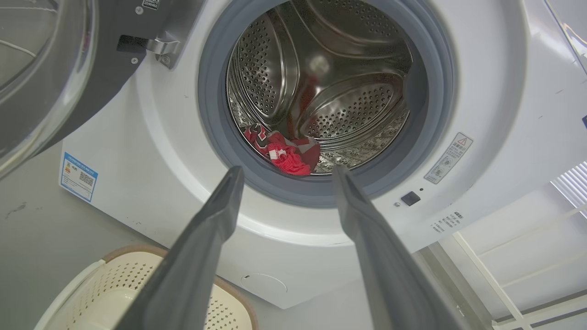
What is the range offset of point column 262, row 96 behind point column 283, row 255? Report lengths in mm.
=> 251 millimeters
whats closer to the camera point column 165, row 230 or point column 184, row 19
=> point column 184, row 19
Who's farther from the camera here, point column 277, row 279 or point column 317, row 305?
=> point column 317, row 305
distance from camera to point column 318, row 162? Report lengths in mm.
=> 710 millimeters
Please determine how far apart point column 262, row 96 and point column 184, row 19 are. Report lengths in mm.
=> 448 millimeters
